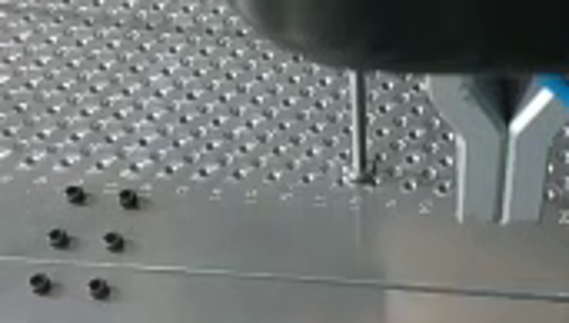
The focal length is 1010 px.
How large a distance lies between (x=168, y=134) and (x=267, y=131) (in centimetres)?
6.0

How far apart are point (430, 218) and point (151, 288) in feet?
0.51

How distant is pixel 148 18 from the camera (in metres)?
0.69

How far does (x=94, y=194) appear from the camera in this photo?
0.60 metres

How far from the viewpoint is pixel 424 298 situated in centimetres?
53.2

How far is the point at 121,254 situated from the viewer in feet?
1.86

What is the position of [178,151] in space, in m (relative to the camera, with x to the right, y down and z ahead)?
(-0.062, -0.006, 0.613)

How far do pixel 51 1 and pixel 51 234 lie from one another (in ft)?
0.66

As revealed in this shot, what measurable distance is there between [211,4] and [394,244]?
23.7cm

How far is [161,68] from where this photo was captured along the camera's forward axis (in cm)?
66.2

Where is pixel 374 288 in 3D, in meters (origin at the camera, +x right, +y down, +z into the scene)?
(0.048, 0.067, 0.539)

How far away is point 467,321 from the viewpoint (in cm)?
52.0

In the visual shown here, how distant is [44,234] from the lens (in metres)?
0.58

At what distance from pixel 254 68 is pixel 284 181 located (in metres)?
0.10

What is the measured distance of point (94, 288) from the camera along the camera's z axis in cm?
55.2

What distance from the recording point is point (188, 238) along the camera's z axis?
1.873 feet

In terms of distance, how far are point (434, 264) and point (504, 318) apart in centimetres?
4.9

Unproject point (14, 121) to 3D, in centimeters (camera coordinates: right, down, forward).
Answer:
(-16.1, -2.4, 63.9)
